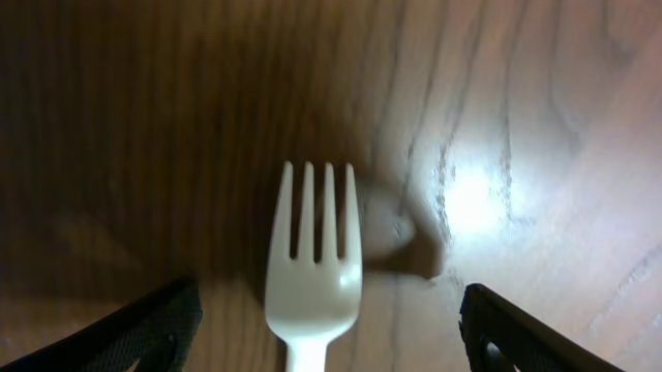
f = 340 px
(1) Can you tell me how I should move the hand, sideways, vertically and forward or back, to get to the white fork?
Solution: left: 0cm, up: 1cm, back: 0cm
(2) Am I, at my fingertips, closer than 3cm to the white utensil handle?
A: Yes B: No
Solution: A
